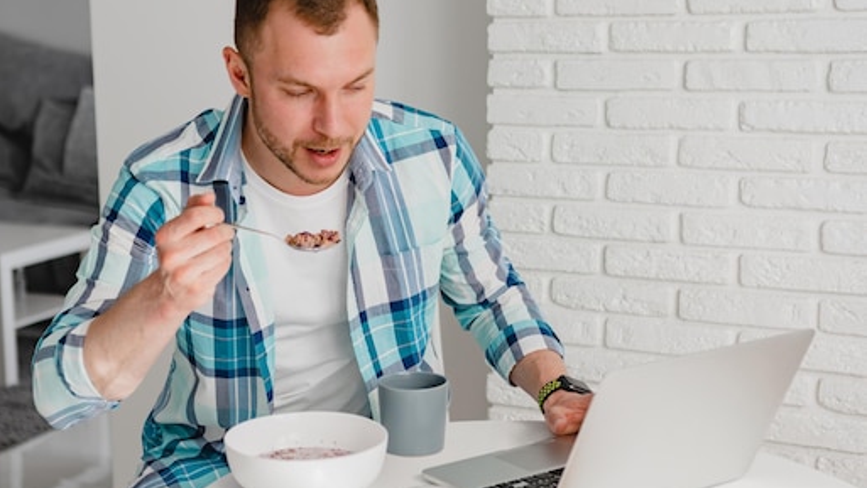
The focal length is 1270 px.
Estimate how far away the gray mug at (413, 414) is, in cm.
142.9
